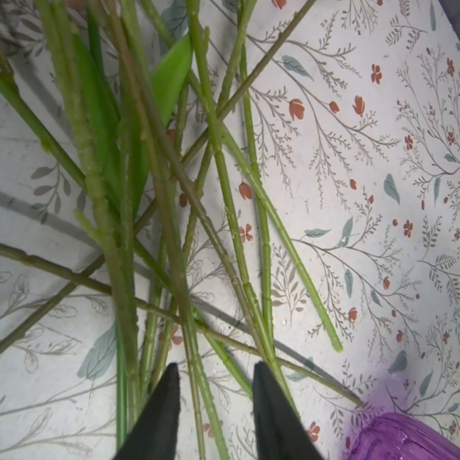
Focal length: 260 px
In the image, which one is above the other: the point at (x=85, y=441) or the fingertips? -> the fingertips
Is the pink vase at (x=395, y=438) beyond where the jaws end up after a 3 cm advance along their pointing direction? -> yes
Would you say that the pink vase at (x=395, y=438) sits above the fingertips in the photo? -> no
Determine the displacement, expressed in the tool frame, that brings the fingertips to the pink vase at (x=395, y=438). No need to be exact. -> right 15 cm, down 14 cm, forward 5 cm
